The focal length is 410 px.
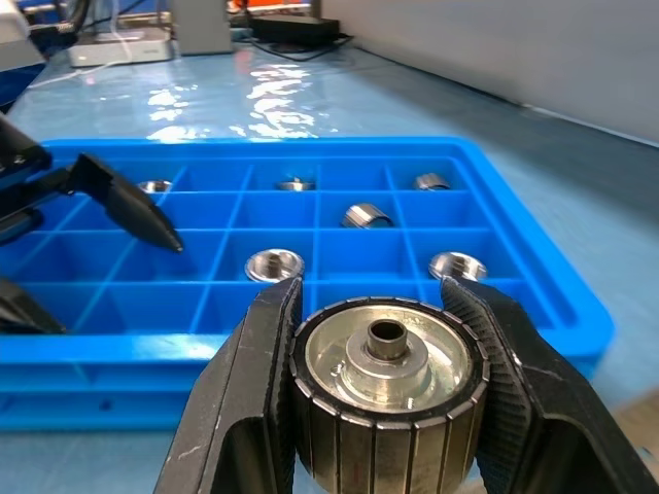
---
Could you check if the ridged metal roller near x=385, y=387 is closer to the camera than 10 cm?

yes

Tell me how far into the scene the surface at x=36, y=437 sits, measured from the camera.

17.5 cm

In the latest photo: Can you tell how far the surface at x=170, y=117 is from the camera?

55.4 cm

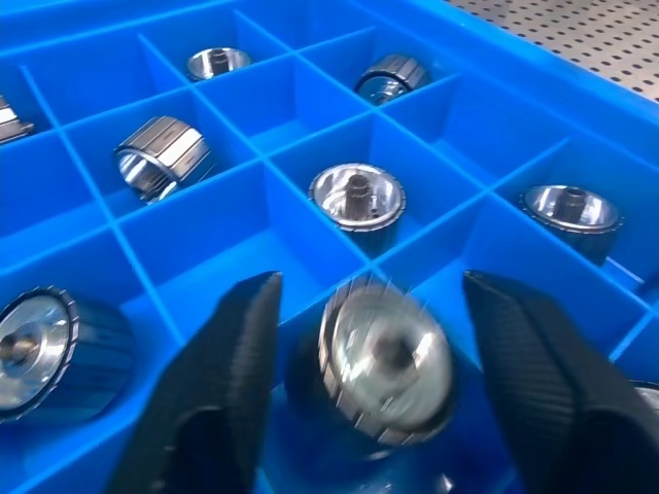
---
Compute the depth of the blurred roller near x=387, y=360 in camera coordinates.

8.6 cm

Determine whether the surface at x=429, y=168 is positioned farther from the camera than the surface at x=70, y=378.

yes

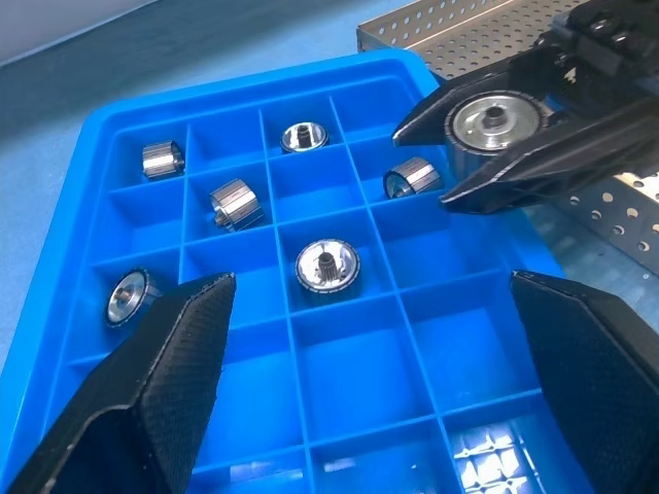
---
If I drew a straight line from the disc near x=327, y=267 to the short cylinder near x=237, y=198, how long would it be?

6.9 cm

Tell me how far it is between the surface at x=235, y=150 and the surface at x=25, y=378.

19.0 cm

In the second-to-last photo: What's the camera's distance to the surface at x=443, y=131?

19.6 cm

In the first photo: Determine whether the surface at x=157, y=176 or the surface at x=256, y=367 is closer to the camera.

the surface at x=256, y=367

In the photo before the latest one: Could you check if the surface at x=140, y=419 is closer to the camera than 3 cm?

no

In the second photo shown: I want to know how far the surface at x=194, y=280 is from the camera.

14.5 cm

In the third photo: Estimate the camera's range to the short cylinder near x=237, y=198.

23.6 cm

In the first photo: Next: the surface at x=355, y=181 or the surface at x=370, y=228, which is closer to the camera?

the surface at x=370, y=228

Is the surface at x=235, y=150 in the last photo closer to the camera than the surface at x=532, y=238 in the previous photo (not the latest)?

no

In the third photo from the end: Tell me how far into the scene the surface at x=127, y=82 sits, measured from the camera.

71.7 cm

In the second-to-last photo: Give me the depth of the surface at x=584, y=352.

6.8 cm

